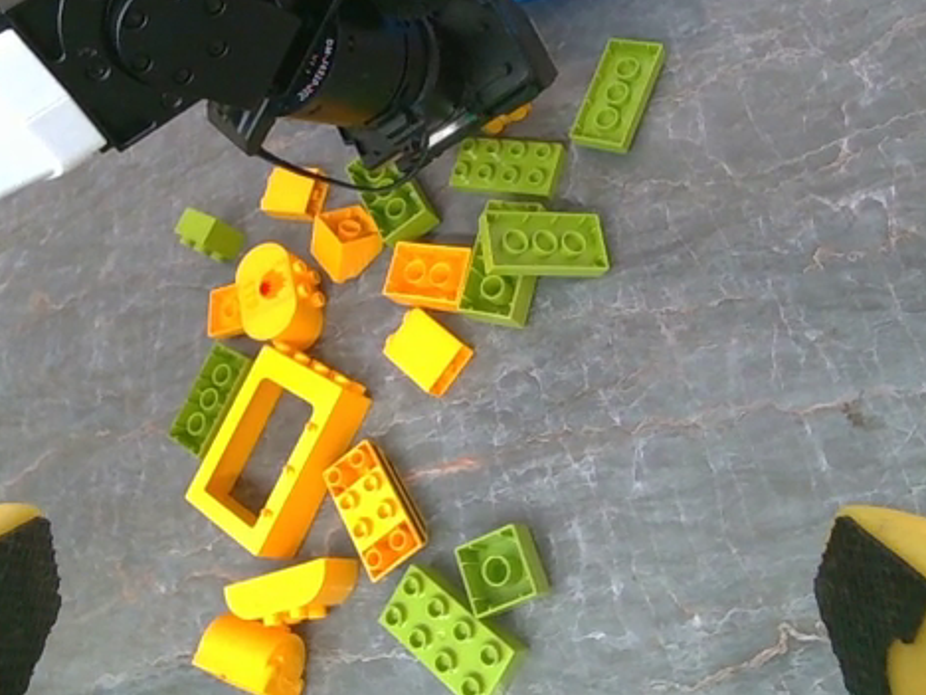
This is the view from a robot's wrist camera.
If the studded green brick near column 224, row 369 were moved slightly leftward in the frame, would it get farther from the lime green brick near column 525, row 167 in the image? yes
Suppose two grippers wait at opposite side edges of the image. Which one, left or right, has the shorter reach to the studded green brick near column 224, row 369? left
If the image is read out row by row starting from the top, is the lime green brick near column 525, row 167 reached after the studded green brick near column 224, row 369? no
Gripper yanks the lime green brick near column 525, row 167 sideways, camera view: which way does it go, right or left? left
If y grows downward from the top of the photo, does the long green brick near column 525, row 244 have a bigger y than the studded green brick near column 224, row 369? no
